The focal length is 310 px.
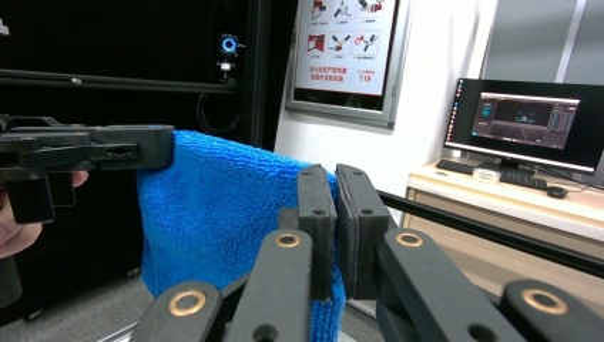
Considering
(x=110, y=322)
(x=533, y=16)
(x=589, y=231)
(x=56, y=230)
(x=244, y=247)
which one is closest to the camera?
(x=244, y=247)

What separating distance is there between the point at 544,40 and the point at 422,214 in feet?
3.76

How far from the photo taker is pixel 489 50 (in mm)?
1610

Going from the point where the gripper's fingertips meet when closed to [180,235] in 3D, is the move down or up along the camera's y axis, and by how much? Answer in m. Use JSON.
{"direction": "down", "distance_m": 0.031}

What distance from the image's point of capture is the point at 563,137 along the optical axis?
4.200 ft

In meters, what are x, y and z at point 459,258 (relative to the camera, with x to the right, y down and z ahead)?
(0.663, 0.363, 1.284)

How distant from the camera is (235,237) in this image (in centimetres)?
16.5

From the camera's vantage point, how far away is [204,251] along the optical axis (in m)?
0.18

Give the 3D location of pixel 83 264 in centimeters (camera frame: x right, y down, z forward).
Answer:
(-95.3, 40.6, 134.2)

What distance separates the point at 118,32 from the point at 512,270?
1.69 meters

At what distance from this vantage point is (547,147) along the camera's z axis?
1.32 m

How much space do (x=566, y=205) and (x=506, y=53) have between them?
880 millimetres

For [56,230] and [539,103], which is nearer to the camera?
[56,230]

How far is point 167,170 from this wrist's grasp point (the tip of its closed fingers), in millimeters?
124

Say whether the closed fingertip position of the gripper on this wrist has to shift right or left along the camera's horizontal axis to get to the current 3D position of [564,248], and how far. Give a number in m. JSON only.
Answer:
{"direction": "right", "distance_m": 0.676}

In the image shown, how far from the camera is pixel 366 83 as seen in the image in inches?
53.77

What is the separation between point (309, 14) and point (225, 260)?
1.56 metres

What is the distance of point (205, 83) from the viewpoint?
1.40 m

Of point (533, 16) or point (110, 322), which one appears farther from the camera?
point (533, 16)

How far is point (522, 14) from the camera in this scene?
1.49 metres

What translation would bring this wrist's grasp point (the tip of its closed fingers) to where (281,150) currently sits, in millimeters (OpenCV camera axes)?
(-120, -131, 1663)

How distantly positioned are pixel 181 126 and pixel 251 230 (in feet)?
4.41

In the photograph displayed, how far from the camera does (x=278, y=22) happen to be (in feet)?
4.40

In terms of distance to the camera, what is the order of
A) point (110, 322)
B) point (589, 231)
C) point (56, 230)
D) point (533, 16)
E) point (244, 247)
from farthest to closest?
point (533, 16)
point (110, 322)
point (56, 230)
point (589, 231)
point (244, 247)

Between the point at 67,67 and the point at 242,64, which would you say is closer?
the point at 67,67

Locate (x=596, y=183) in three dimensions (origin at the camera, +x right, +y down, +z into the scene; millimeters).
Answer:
(1217, 47, 1266)

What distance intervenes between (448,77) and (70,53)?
152.1 cm
